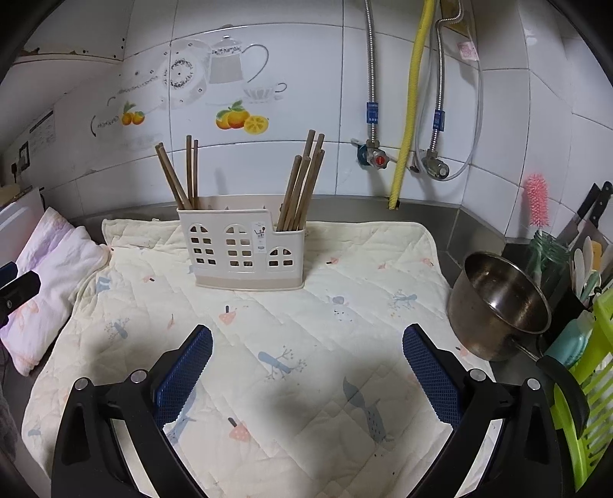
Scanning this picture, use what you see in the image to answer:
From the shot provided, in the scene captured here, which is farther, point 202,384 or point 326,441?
point 202,384

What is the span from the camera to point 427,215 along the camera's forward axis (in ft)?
1.555

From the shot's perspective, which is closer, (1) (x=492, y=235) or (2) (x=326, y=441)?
(2) (x=326, y=441)

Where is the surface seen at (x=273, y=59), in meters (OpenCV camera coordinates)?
(-0.058, -0.362, 0.306)

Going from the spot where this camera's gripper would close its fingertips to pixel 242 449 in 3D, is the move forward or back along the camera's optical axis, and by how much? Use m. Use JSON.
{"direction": "forward", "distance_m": 0.044}

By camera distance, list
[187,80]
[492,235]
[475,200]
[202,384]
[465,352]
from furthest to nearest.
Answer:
[475,200], [492,235], [187,80], [465,352], [202,384]

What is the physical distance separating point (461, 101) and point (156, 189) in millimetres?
696

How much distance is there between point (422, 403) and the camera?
0.701 feet

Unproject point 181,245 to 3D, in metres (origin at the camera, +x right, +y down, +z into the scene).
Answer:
(-0.258, -0.031, 0.440)

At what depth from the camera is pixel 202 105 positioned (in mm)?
342

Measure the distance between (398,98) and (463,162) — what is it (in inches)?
8.56

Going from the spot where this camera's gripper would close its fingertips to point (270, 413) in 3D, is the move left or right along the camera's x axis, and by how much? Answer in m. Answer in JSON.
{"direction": "left", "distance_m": 0.039}

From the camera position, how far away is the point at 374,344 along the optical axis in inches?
11.63

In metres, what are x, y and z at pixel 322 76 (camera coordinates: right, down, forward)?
(0.029, -0.333, 0.332)

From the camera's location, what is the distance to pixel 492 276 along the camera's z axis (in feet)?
1.087

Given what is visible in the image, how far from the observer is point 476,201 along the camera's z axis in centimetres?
43.3

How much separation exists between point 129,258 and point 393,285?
1.819 ft

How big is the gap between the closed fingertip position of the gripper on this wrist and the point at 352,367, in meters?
0.176

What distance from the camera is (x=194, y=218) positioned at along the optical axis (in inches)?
12.43

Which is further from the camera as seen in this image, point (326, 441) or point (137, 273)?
point (137, 273)

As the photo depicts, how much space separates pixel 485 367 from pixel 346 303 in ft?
0.818

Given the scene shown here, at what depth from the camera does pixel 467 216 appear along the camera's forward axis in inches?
17.37

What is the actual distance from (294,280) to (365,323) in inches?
5.28

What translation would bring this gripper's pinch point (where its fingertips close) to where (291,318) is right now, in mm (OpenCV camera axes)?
(-22, 48, 207)

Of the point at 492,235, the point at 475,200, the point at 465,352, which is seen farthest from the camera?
the point at 475,200

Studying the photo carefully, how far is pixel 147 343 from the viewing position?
27.1 cm

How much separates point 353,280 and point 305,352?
0.175 m
